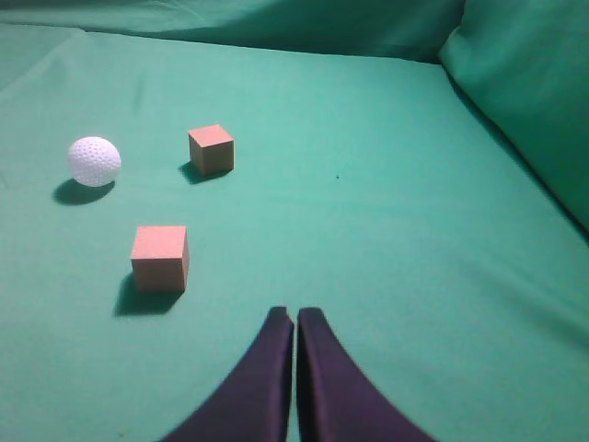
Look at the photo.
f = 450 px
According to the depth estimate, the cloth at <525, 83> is 452 mm from the camera.
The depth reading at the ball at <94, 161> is 354 mm.
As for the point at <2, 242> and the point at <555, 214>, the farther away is the point at <555, 214>.
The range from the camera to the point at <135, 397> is 236 mm.
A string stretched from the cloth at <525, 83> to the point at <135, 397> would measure 438 mm.
